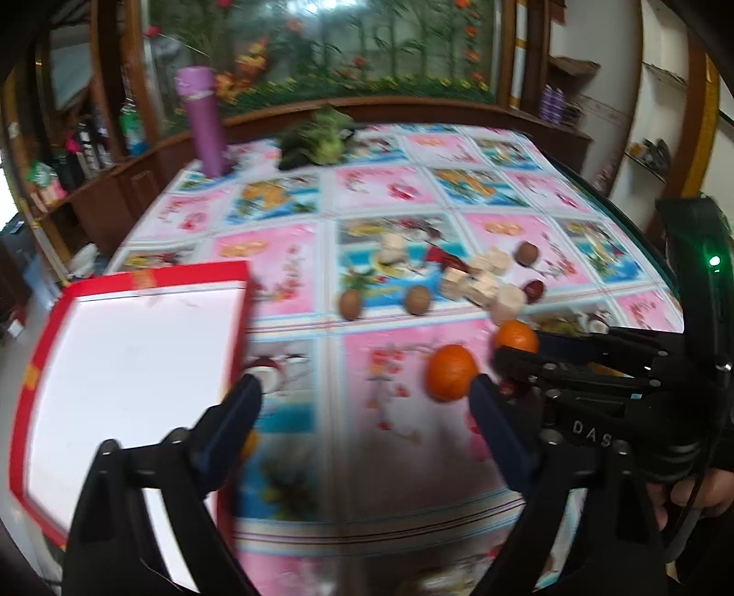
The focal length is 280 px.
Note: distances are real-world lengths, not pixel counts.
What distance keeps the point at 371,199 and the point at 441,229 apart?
9.7cm

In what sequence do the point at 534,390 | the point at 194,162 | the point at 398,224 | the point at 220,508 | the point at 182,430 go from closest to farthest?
the point at 182,430
the point at 220,508
the point at 534,390
the point at 398,224
the point at 194,162

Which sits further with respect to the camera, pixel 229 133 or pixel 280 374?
pixel 229 133

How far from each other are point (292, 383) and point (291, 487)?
0.218ft

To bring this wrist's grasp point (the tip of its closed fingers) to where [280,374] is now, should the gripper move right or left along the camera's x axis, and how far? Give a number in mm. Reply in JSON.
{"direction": "left", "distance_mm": 55}

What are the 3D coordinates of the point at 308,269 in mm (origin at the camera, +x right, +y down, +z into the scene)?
(-48, -29, 243)

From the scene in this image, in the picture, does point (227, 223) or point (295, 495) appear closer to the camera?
point (295, 495)

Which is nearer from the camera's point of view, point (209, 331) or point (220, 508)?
point (220, 508)

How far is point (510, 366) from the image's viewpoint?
0.495ft

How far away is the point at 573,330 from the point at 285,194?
0.362m

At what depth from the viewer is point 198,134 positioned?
358 mm

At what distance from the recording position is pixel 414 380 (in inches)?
6.75

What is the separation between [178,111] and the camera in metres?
0.890

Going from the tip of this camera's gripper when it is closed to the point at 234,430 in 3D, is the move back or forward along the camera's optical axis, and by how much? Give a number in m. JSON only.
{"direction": "back", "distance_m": 0.053}

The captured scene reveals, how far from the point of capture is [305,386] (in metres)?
0.170

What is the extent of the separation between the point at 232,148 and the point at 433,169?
1.526 feet

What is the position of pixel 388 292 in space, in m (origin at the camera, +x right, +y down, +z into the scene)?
(0.019, -0.008, 0.223)

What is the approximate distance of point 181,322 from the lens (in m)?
0.197

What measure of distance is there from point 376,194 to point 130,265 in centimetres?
32.0

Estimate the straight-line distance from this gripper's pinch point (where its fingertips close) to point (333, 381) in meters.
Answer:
0.048

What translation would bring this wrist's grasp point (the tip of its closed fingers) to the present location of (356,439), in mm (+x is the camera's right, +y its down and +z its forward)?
(-4, 43, 16)

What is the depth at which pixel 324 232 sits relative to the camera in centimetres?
28.1

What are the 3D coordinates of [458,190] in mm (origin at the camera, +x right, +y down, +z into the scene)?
(128, -153, 348)

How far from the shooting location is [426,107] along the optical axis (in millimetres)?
1043

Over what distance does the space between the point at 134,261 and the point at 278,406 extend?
0.274m

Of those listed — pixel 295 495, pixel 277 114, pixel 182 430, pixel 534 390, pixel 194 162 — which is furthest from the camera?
pixel 277 114

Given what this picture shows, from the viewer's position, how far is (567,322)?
0.196 meters
